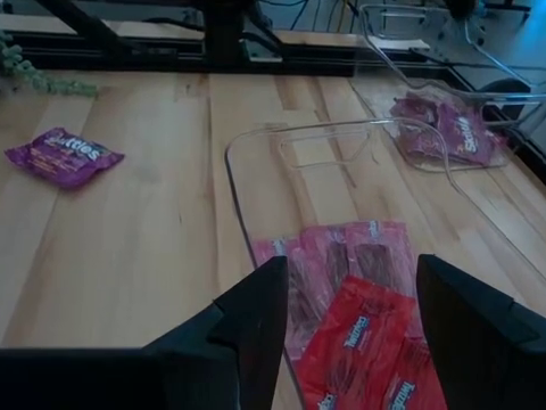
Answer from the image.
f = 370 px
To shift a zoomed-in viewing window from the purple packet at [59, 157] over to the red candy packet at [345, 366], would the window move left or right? Right.
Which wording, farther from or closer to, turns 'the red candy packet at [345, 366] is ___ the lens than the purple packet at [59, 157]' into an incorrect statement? Farther from.
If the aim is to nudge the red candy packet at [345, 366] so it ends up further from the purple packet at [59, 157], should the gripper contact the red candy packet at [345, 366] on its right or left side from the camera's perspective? Left.
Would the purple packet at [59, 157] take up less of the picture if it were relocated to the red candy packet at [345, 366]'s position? No.
